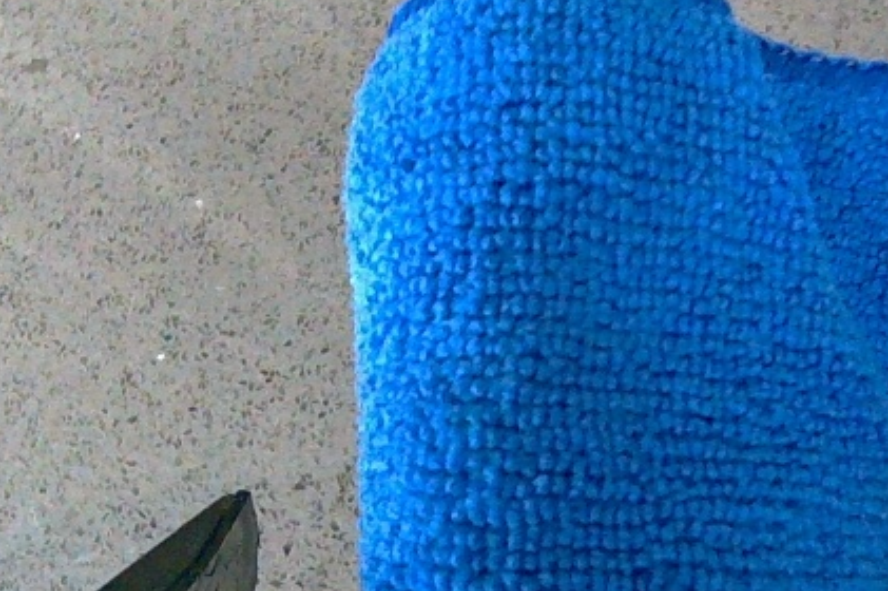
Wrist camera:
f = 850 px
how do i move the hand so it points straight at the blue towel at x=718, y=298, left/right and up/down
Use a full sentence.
Pointing the fingers straight at the blue towel calls for a shift of 0.01 m right and 0.03 m up.
